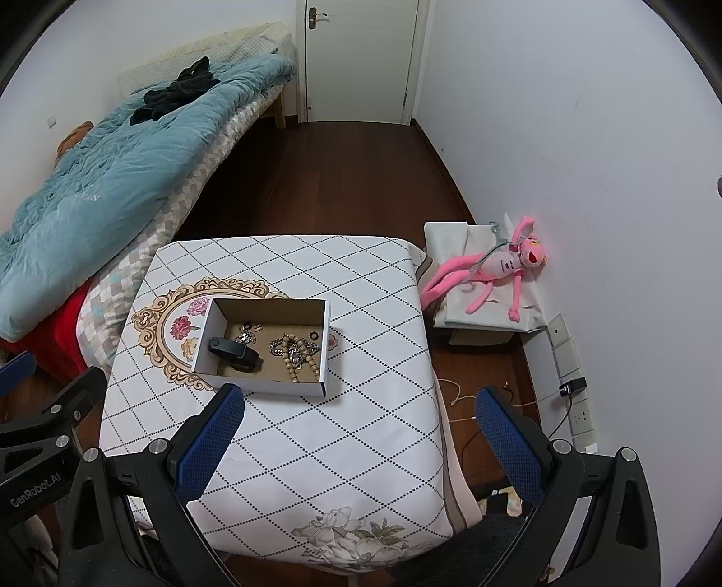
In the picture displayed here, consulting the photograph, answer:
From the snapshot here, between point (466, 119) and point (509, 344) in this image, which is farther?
point (466, 119)

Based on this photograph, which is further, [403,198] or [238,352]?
[403,198]

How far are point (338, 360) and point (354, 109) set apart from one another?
2209mm

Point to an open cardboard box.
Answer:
(328, 343)

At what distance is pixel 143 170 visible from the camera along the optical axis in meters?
0.48

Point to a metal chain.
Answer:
(293, 352)

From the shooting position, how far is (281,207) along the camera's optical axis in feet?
4.17

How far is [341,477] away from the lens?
32.0 centimetres

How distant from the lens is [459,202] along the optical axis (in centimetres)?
132.8

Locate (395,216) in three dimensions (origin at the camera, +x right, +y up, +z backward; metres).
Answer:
(0.175, 0.429, -1.276)

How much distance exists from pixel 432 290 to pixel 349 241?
0.34 metres

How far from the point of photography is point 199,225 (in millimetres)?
1180

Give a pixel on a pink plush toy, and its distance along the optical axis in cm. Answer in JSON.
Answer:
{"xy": [497, 267], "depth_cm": 78.7}

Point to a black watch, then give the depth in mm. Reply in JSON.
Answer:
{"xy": [235, 350], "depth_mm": 356}

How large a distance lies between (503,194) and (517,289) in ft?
1.33

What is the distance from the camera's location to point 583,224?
0.52 meters

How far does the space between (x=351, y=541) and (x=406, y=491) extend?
4.08 inches

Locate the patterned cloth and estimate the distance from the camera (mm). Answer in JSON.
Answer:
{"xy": [316, 452], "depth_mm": 337}

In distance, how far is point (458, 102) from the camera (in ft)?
3.65

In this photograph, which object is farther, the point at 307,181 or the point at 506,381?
the point at 307,181

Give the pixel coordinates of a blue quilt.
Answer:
(90, 172)

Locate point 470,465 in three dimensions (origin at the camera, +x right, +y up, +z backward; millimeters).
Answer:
(339, -483, -698)

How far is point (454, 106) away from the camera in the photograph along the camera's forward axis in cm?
116.8
